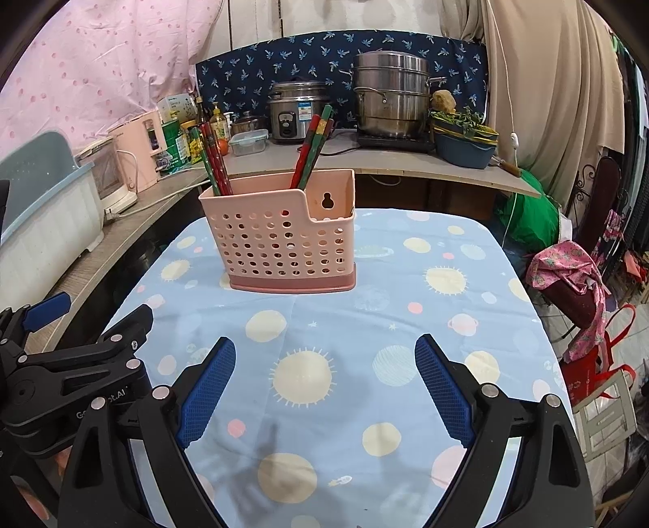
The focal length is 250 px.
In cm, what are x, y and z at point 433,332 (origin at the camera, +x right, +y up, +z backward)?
(12.8, -7.1, -27.5)

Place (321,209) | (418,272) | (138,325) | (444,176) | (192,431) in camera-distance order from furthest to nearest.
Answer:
(444,176)
(418,272)
(321,209)
(138,325)
(192,431)

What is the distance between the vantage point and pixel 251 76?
3.044 ft

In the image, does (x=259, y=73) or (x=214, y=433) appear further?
(x=259, y=73)

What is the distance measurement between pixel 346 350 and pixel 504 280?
28.0cm

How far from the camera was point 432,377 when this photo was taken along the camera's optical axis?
0.092 meters

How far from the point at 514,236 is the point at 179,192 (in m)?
1.141

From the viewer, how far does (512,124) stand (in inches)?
28.63

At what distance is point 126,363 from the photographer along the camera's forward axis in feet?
0.262

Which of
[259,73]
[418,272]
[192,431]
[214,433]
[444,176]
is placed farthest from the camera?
[259,73]

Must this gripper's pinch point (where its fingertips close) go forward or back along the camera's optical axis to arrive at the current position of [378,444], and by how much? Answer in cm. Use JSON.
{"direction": "forward", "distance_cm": 5.9}

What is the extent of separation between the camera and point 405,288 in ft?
1.095

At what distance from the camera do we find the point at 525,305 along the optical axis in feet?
0.945

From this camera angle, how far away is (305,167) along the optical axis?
28.4cm

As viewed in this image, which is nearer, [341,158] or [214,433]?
[214,433]

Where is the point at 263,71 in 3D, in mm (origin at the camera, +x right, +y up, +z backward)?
(-306, 982, -909)

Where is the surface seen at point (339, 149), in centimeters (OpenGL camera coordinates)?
(4.6, 42.7, -80.0)

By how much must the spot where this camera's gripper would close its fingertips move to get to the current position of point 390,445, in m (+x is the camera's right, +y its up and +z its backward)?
(0.058, -0.121, -0.056)

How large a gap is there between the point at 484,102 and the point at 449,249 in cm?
95.5

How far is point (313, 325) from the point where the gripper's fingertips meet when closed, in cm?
17.4

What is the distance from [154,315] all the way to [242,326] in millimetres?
162

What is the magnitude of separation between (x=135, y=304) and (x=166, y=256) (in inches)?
5.32

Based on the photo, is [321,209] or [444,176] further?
[444,176]

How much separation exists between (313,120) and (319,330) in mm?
252

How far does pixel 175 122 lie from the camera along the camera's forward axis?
2.209 ft

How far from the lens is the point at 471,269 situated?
354 millimetres

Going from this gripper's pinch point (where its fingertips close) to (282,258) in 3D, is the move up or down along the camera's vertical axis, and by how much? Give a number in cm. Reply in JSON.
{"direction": "up", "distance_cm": 5.5}
